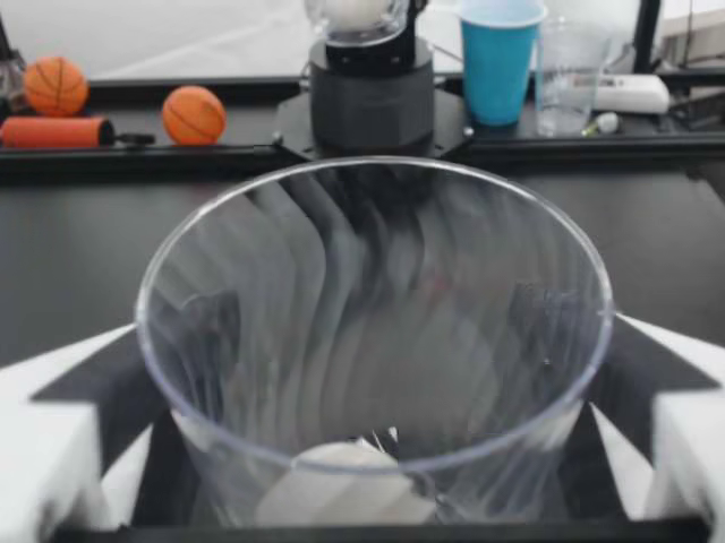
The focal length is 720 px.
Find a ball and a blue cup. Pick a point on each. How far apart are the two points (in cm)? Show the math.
Ball: pixel (57, 85), depth ≈ 78.4 cm
Blue cup: pixel (500, 27), depth ≈ 71.2 cm
Offset across the image ≈ 47.1 cm
Depth offset = 78.4 − 71.2 = 7.2 cm
Distance = √(offset across the image² + depth offset²) = √(47.1² + 7.2²) = 47.6 cm
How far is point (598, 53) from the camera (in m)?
0.714
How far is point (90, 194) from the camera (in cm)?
68.2
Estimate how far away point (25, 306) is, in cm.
55.3
